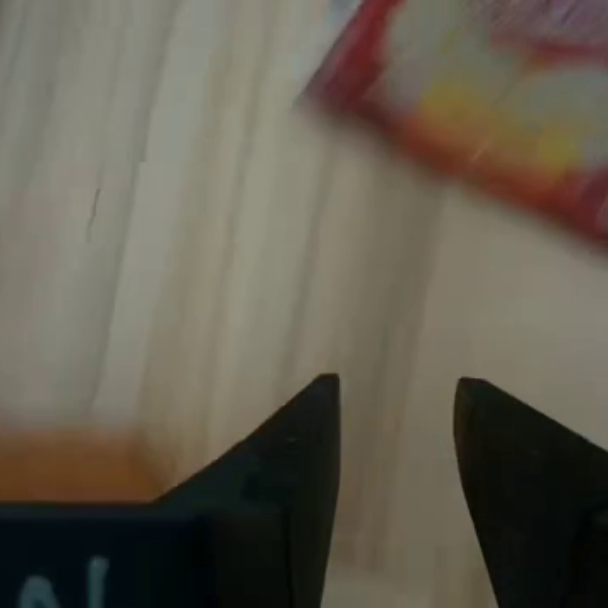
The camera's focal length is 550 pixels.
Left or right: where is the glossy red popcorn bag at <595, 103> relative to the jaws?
right
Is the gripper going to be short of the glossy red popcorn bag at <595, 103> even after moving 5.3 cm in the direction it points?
yes
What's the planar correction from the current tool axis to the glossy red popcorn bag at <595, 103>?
right by 7.6 cm and up by 5.8 cm
